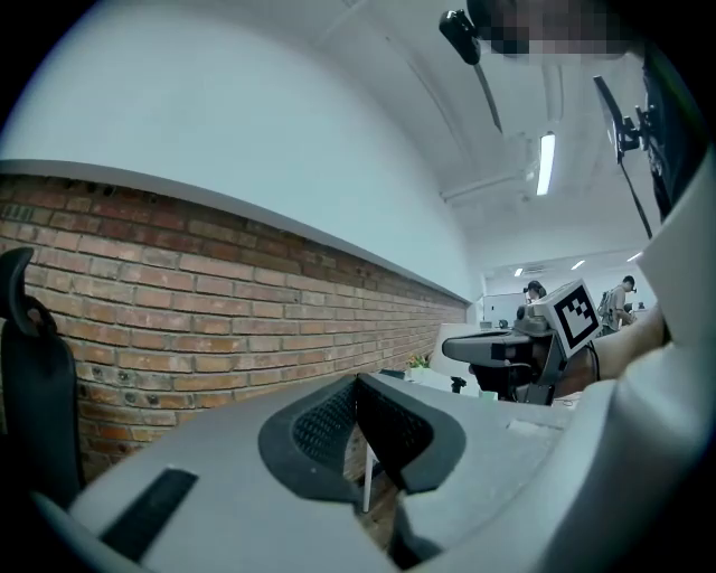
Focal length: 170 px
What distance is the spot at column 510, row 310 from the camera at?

approx. 3.6 m

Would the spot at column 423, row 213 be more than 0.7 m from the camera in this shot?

yes

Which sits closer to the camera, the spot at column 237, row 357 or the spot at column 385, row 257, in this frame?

the spot at column 237, row 357

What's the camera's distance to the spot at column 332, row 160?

approx. 0.6 m

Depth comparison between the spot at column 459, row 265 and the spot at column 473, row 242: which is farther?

the spot at column 473, row 242

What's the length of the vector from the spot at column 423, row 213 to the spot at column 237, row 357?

approx. 1.6 m

